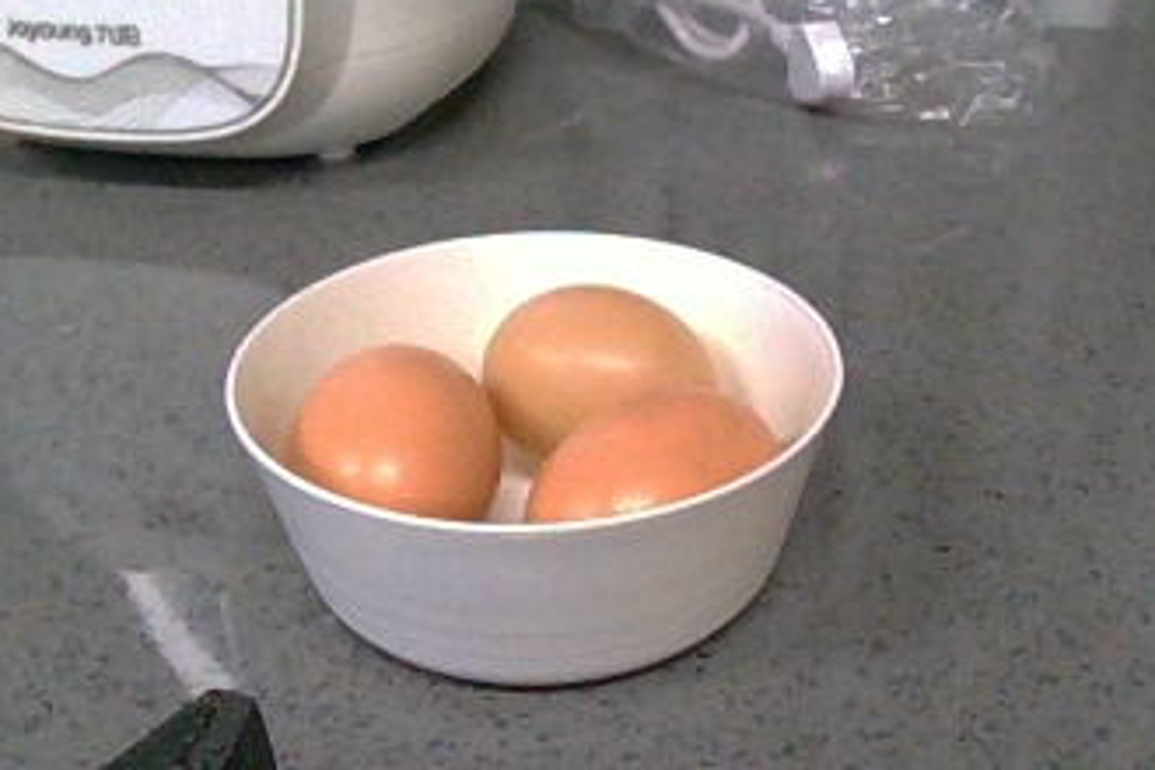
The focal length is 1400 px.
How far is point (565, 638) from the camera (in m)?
0.244
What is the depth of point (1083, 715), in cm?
25.7
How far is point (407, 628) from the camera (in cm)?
24.7
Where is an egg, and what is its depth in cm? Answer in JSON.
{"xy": [397, 432], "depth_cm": 26.1}
